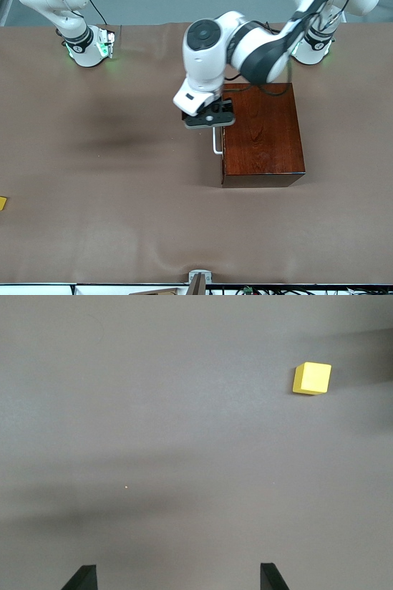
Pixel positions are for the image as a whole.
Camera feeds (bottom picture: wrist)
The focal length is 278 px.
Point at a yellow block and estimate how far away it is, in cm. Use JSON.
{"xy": [312, 377], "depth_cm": 50.4}
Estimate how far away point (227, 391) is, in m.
0.556
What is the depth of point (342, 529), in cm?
60.5
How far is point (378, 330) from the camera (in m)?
0.533
